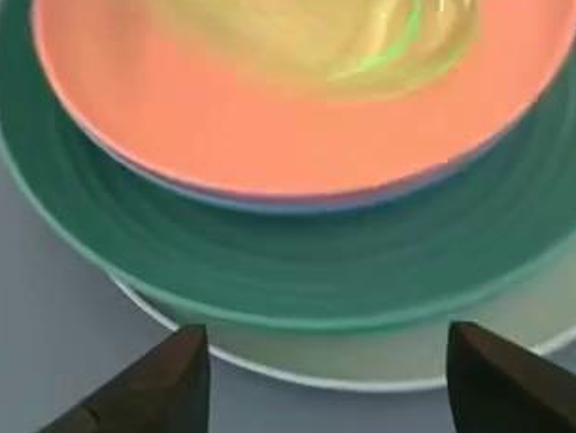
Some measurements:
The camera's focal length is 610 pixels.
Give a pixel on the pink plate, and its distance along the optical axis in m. (227, 101), 0.215 meters
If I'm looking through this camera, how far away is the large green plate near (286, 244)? 0.220 meters
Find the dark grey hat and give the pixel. can't see any dark grey hat
